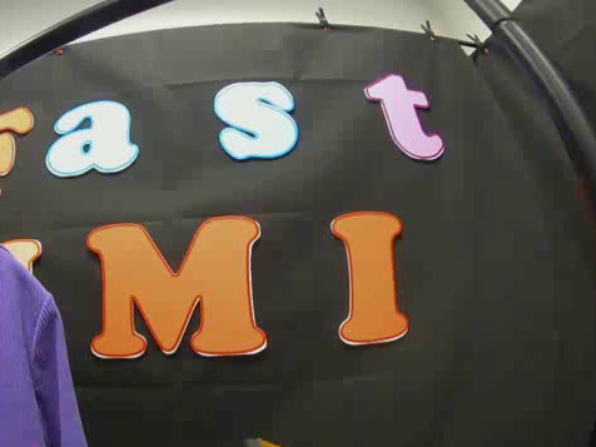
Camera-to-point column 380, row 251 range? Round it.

Close to 0.90 m.

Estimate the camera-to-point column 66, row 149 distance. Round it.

The camera is 0.84 m from point column 66, row 149.

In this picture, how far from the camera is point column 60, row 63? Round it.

Looks like 0.94 m.

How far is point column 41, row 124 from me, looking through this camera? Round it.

The camera is 0.86 m from point column 41, row 124.

